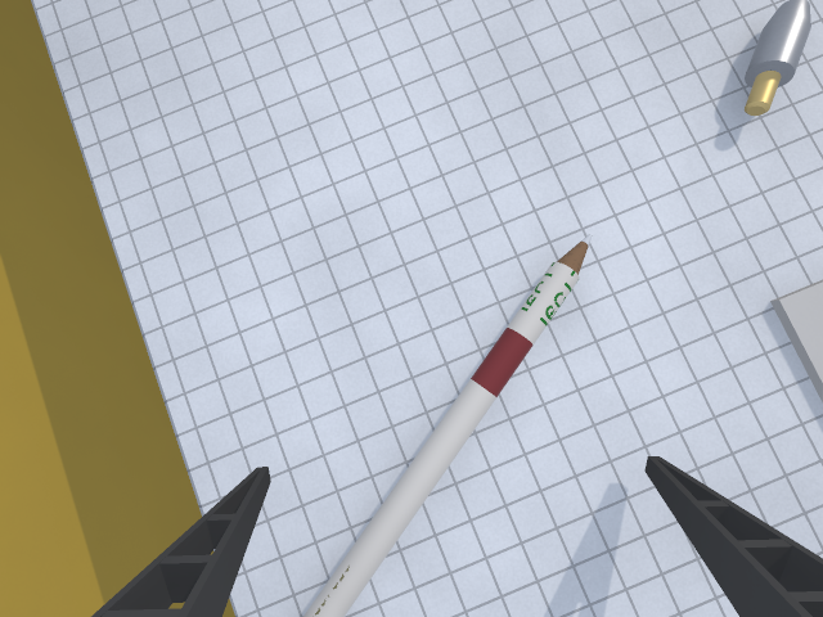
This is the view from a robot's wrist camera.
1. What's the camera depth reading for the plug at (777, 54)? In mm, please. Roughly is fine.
107
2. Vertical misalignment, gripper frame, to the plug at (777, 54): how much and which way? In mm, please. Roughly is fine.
up 97
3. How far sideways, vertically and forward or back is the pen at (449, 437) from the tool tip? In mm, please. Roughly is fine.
left 2, up 7, forward 3
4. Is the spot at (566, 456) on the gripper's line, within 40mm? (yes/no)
yes
